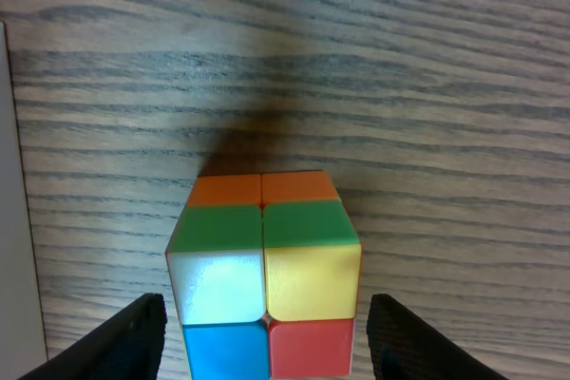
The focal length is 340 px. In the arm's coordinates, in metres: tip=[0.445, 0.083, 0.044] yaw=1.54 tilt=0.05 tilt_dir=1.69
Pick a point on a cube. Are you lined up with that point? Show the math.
Cube: at (264, 276)
Going straight down, the gripper lands at: (260, 314)
Gap right in the image ≈ 0.001 m
Gap up in the image ≈ 0.016 m
Image right, in the arm's axes = (cos(yaw), sin(yaw)) = (cos(1.54), sin(1.54)) = (0.031, 1.000)
Image up, in the arm's axes = (-sin(yaw), cos(yaw)) = (-1.000, 0.031)
Move = gap right × image right + gap up × image up = 0.001 × (0.031, 1.000) + 0.016 × (-1.000, 0.031) = (-0.016, 0.001) m
Goal = tip + move = (0.445, 0.083) + (-0.016, 0.001) = (0.429, 0.084) m
Distance to move = √((-0.016)² + 0.001²) = 0.016 m
Lined up (within 0.02 m)? 0.016 < 0.02, so yes
